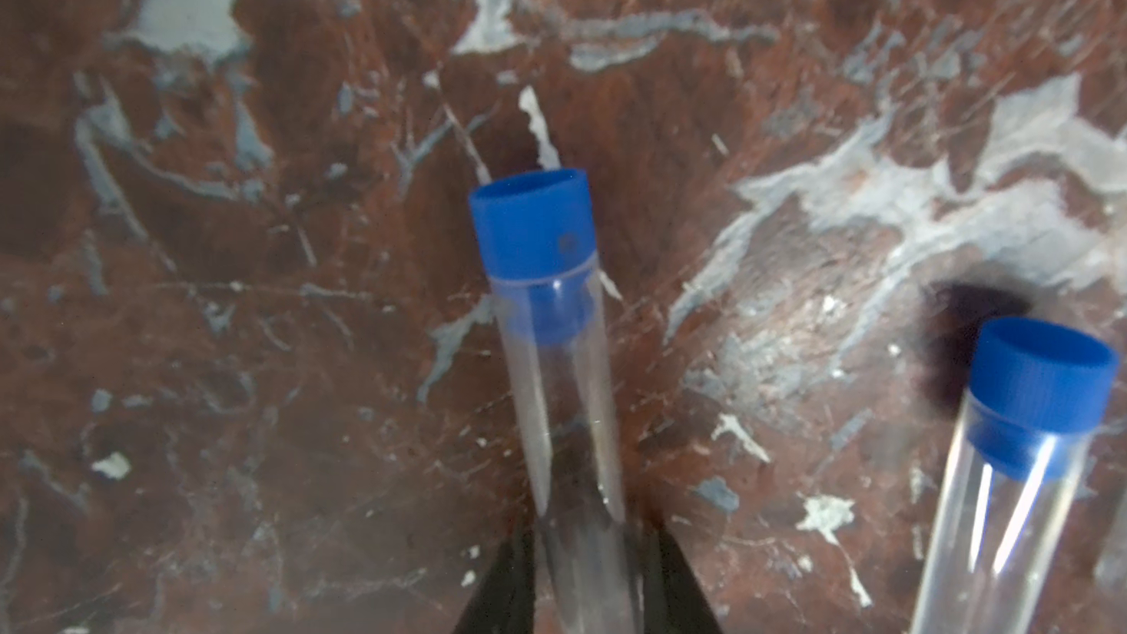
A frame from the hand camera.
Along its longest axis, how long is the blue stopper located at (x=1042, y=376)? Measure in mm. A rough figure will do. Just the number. 22
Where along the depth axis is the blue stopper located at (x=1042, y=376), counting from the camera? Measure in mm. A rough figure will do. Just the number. 70
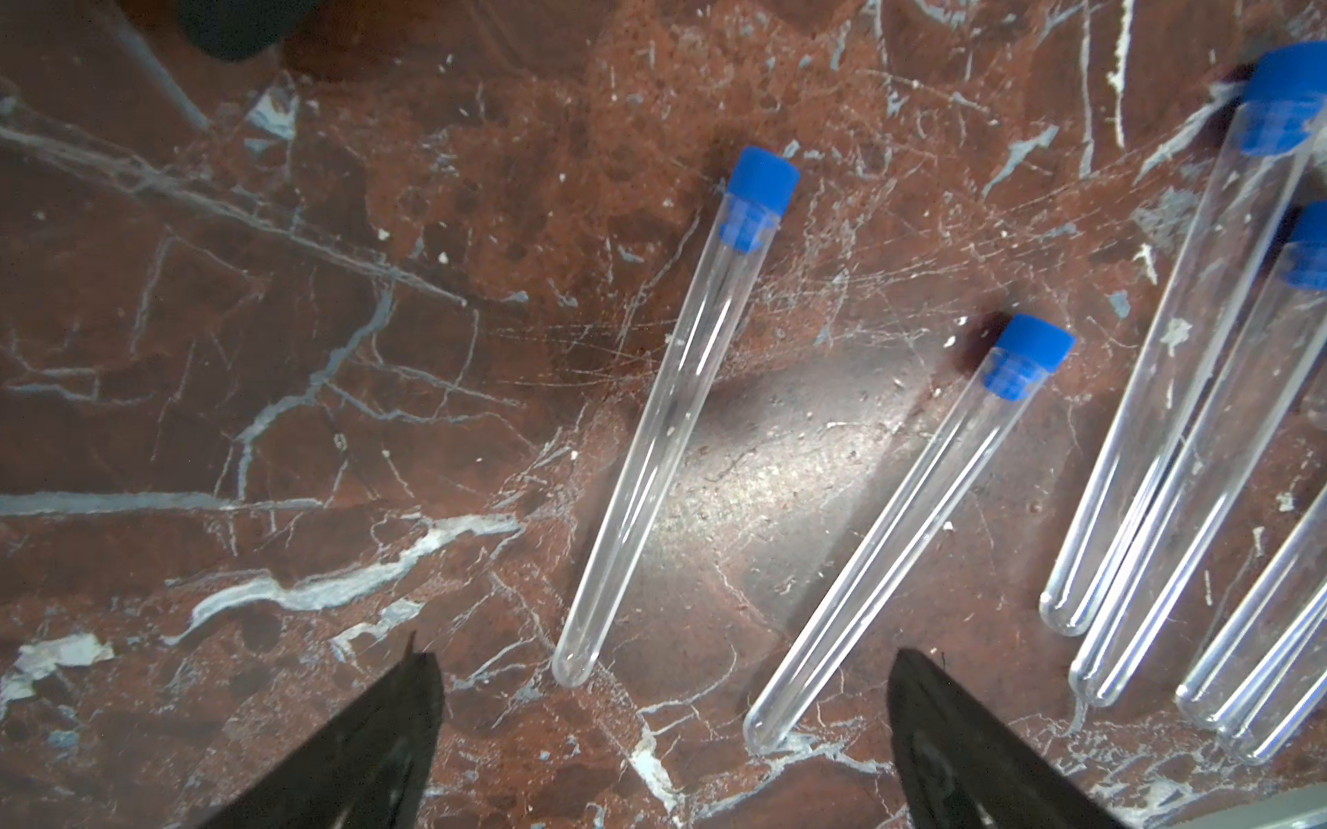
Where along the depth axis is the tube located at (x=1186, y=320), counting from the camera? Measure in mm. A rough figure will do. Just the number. 136
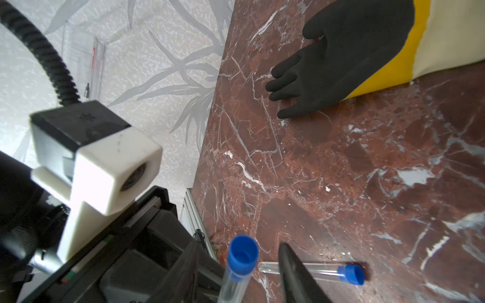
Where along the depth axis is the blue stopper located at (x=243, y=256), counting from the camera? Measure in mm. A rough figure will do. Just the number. 85
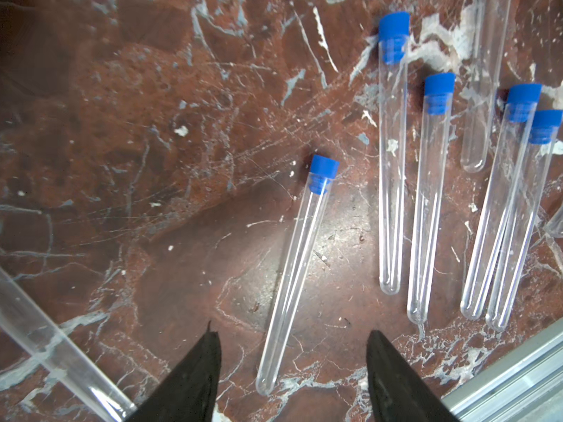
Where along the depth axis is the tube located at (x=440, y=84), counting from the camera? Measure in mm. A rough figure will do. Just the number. 136
